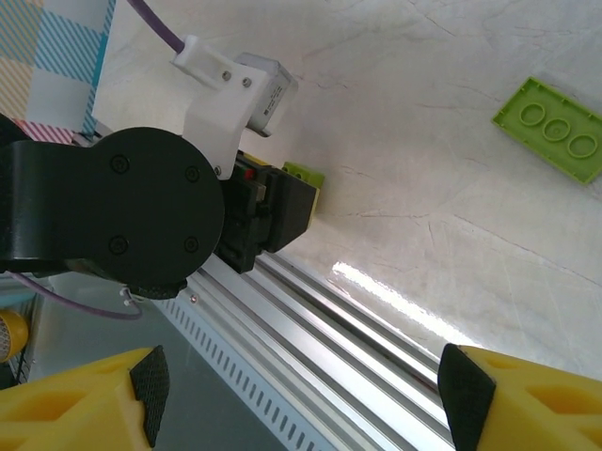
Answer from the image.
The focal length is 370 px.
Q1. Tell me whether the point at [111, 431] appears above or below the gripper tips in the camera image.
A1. Below.

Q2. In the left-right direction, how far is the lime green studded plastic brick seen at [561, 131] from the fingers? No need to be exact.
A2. 15 cm right.

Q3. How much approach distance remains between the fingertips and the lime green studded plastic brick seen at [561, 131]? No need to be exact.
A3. 14 cm.

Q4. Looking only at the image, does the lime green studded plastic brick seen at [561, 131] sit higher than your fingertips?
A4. Yes.

